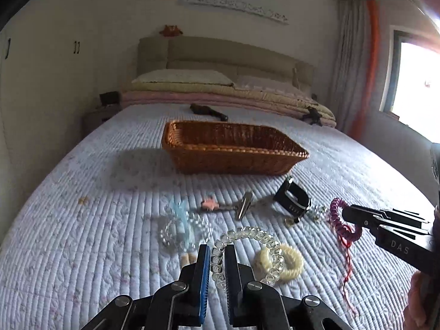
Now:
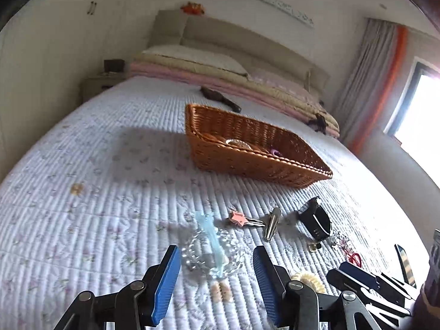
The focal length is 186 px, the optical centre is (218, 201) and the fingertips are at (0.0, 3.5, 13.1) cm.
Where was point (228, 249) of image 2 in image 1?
[199, 229]
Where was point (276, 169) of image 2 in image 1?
[251, 161]
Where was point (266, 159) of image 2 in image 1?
[238, 153]
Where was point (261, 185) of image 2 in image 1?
[239, 177]
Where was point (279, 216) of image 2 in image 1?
[251, 198]
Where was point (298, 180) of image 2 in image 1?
[275, 167]
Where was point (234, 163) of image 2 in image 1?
[211, 163]
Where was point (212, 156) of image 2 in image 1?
[188, 159]
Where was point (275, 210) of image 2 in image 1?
[246, 194]
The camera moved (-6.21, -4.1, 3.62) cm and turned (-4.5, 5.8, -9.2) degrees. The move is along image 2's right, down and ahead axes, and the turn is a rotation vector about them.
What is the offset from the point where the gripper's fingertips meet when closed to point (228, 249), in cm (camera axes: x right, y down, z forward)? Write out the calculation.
Same point in image 1: (199, 229)
Lens distortion: small
Corrected for the turn = (199, 229) rotated by (4.5, -5.8, 9.2) degrees = (177, 210)
Disparity in x = 177 - 228 = -51 px
Pixels from centre = 177 - 218 = -41 px
Depth = (focal length * move right - pixels from centre * move ahead) / disparity = (186 * (-6.21) - (-41) * 3.62) / (-51) = (-1155.06 - (-148.42)) / (-51) = -1006.64 / (-51) = 19.7 cm
Right of the camera ~ 1.1 cm
Down from the camera ~ 5.3 cm
Offset = (right, down, depth) - fingertips = (1.1, 5.3, 19.7) - (0.0, 3.5, 13.1) = (1.1, 1.8, 6.6) cm
Would closing now pinch that exact spot? no
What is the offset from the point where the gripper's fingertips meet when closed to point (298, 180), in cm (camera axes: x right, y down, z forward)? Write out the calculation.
Same point in image 1: (275, 167)
Lens distortion: too large to triangulate
Depth by eye ~ 32.3 cm
Right of the camera ~ 14.9 cm
Down from the camera ~ -3.9 cm
Offset = (right, down, depth) - fingertips = (14.9, -3.9, 32.3) - (0.0, 3.5, 13.1) = (14.9, -7.4, 19.2) cm
Would closing now pinch that exact spot? no
